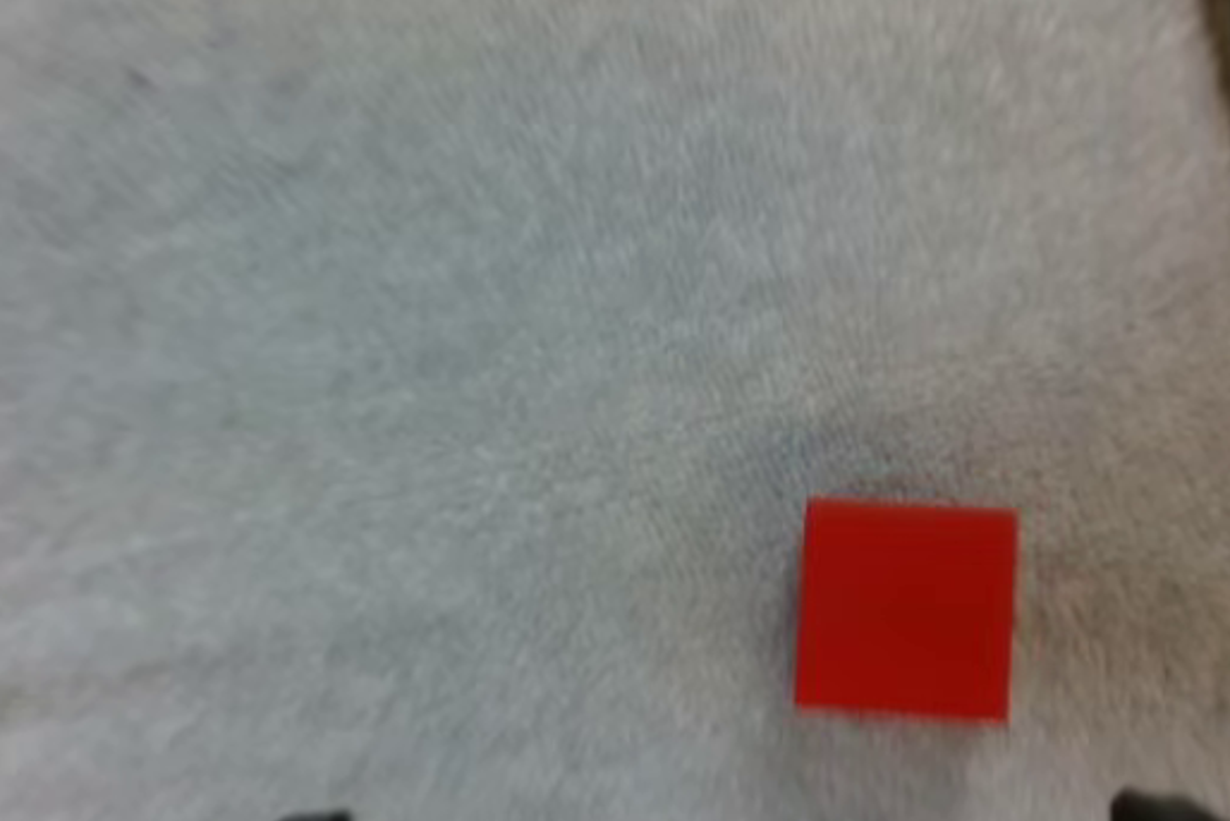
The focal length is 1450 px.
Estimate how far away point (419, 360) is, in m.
0.322
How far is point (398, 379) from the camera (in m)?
0.322
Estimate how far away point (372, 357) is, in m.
0.323
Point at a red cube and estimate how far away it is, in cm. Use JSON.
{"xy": [905, 609], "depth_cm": 27.1}
